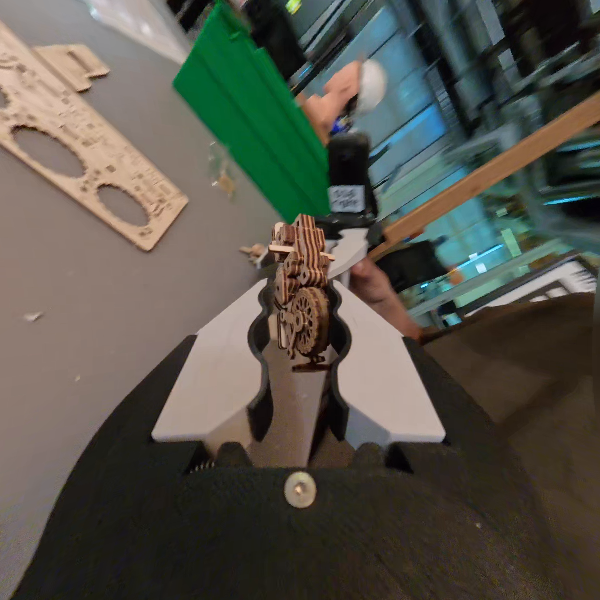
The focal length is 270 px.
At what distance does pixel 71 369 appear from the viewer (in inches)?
4.63

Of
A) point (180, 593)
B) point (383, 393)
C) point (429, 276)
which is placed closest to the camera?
point (180, 593)

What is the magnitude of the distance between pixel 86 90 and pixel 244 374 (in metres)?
0.27

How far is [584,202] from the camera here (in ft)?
9.76

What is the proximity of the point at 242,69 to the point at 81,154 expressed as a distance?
248 mm

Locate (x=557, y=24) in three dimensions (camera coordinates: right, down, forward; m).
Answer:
(2.528, -2.686, 2.641)

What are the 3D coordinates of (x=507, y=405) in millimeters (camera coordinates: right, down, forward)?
(187, 95, 235)

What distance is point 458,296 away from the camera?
381.1 cm

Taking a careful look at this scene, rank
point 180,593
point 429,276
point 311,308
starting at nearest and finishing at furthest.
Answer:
1. point 180,593
2. point 311,308
3. point 429,276

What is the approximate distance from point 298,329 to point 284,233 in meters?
0.05

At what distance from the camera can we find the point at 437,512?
46 millimetres

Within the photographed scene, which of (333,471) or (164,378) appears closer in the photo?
(333,471)

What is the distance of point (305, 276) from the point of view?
0.14 metres

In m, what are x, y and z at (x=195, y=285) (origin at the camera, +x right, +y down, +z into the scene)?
(-0.079, -0.011, 0.206)

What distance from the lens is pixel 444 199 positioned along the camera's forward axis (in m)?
2.47

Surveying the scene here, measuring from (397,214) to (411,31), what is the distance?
2.80 metres

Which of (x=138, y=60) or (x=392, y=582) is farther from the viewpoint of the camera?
(x=138, y=60)

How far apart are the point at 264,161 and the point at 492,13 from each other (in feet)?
15.63

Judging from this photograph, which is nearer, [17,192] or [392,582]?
[392,582]

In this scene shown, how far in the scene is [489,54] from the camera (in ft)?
11.23

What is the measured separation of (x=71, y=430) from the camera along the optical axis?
0.352ft

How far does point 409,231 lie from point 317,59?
1.90 metres

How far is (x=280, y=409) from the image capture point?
214 millimetres
